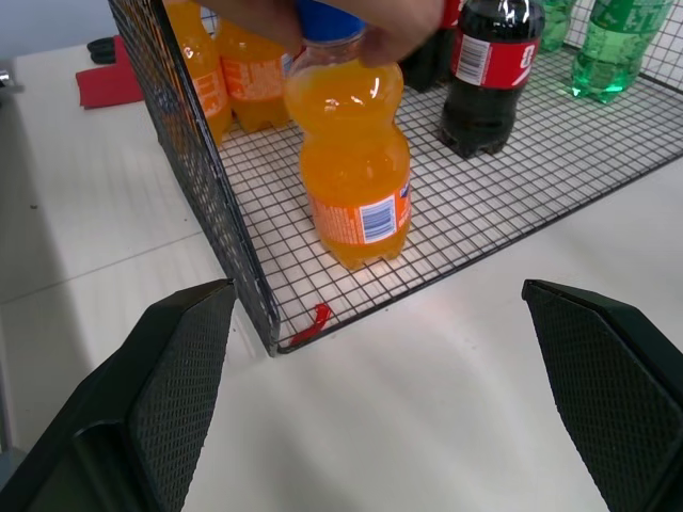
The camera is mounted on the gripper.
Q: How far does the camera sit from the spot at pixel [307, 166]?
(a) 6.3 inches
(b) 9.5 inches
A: (b)
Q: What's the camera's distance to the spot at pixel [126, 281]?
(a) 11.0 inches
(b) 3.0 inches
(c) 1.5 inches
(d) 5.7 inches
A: (a)
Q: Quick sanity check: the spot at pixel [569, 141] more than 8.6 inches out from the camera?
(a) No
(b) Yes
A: (b)
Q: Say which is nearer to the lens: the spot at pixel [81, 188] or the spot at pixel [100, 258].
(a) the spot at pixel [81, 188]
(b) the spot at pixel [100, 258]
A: (b)
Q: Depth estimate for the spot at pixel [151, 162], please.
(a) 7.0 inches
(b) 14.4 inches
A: (b)
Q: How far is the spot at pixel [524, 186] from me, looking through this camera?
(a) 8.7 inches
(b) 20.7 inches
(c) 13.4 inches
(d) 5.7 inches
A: (c)
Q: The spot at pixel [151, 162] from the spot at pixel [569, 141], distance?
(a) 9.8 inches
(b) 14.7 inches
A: (b)
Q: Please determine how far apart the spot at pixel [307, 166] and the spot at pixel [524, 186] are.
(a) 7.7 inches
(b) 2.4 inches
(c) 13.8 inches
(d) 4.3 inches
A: (a)
